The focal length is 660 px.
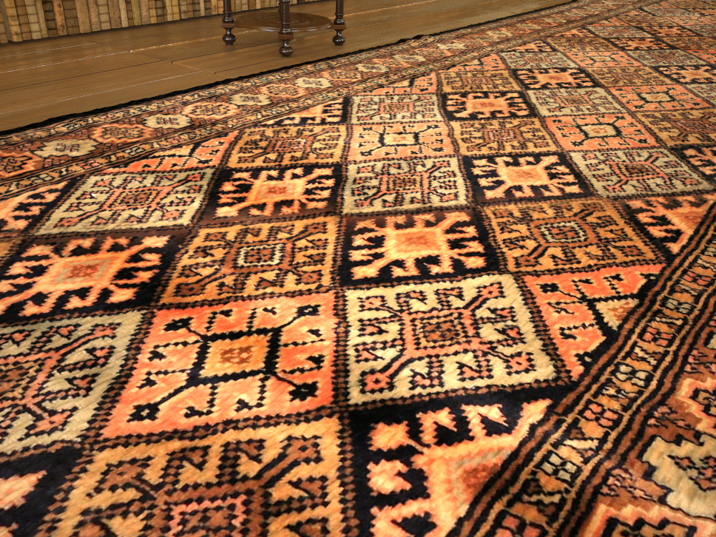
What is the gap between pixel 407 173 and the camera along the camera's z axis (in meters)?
3.68

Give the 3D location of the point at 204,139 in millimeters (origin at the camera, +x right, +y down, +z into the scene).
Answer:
(-947, -795, 4058)

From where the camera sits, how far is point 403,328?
2349 millimetres

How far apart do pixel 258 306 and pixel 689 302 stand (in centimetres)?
168

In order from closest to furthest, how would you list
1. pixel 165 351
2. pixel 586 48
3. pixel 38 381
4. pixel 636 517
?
pixel 636 517
pixel 38 381
pixel 165 351
pixel 586 48

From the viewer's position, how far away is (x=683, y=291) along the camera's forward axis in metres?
2.64

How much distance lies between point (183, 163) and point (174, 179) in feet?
0.75

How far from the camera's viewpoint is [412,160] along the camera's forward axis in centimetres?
386

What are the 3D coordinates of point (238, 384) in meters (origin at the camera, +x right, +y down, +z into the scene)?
(-0.38, 0.37, 2.05)

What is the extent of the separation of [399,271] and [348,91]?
2.81m

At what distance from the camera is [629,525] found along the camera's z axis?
64.6 inches

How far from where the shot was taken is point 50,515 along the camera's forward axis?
62.8 inches

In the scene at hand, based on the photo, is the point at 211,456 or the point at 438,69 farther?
the point at 438,69

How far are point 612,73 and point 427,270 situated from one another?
425cm

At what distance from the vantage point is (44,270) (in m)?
2.61

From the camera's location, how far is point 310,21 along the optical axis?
6.60 m

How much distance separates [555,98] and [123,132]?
3248 millimetres

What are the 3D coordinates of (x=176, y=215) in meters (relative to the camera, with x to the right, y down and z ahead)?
(-0.86, -0.25, 3.10)

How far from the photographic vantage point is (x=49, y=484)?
168cm

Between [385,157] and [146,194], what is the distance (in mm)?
1387

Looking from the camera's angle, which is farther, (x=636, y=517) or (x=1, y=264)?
(x=1, y=264)

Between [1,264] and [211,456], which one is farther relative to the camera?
[1,264]

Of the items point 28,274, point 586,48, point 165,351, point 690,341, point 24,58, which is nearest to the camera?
point 165,351
